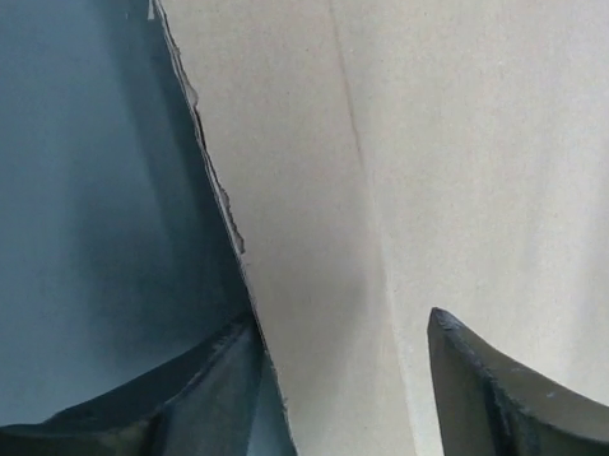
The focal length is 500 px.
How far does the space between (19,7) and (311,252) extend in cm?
9.5

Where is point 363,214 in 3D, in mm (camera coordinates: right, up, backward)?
(20, 4, -166)

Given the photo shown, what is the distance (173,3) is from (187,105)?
0.080ft

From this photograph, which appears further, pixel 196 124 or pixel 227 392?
pixel 196 124

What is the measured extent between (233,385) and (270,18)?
0.322 feet

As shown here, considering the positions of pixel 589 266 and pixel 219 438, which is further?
pixel 589 266

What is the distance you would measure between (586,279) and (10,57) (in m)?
0.247

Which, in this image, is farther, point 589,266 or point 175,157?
point 589,266

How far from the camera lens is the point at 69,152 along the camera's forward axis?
0.122 m

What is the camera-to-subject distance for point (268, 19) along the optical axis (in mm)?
141

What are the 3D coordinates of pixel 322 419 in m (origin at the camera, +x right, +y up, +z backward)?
(0.006, -0.067, -0.169)

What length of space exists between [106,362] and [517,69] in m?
0.178

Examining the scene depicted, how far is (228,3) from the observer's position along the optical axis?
5.33 inches

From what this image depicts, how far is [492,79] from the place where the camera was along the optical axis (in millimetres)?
187

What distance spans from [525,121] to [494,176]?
1.07 inches

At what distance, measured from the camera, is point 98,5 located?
0.397ft

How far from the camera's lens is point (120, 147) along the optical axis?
0.417ft

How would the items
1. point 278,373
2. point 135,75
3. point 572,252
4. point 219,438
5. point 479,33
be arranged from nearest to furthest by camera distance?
1. point 219,438
2. point 135,75
3. point 278,373
4. point 479,33
5. point 572,252

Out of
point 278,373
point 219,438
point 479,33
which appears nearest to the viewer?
point 219,438

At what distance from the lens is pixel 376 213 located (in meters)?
0.168

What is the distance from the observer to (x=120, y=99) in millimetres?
126

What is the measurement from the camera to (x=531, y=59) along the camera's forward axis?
0.196 m

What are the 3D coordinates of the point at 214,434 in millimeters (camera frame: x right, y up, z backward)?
(-18, -42, -99)
